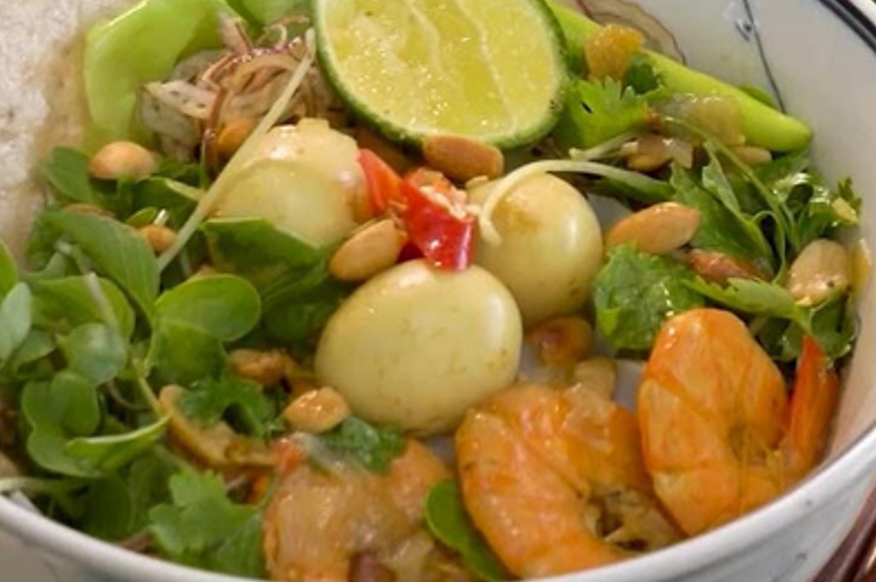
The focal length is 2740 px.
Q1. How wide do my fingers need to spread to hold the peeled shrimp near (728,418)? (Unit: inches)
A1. 1 inch

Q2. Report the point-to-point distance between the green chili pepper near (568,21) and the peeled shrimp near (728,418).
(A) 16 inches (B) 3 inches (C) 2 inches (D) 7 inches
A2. (B) 3 inches

